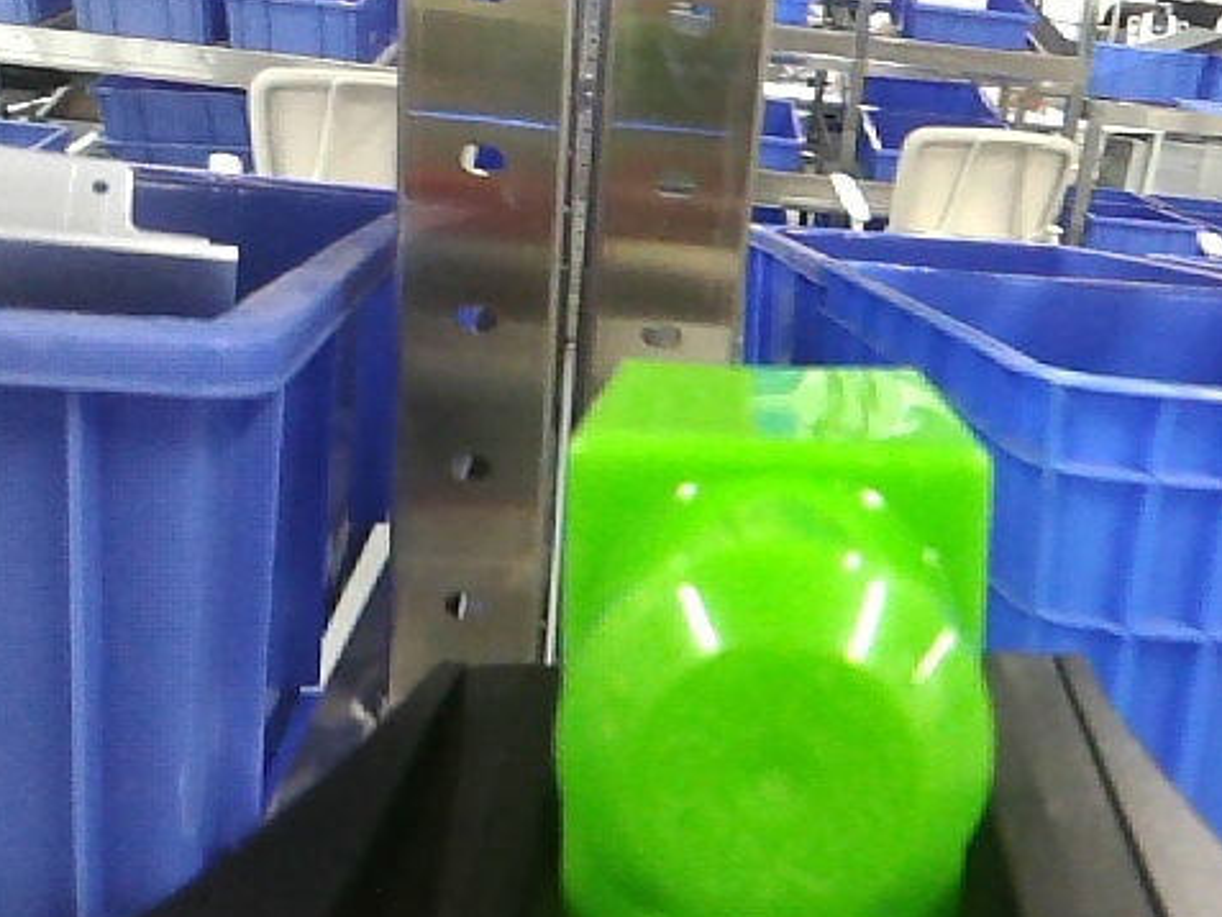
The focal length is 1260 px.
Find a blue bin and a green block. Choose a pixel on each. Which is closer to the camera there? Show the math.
Blue bin: pixel (165, 482), depth ~ 28.9 cm
Green block: pixel (780, 733), depth ~ 7.9 cm
Depths: 7.9 < 28.9
Closer to the camera: green block
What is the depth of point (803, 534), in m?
0.085
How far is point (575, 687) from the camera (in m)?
0.085
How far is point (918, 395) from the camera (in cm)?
11.0
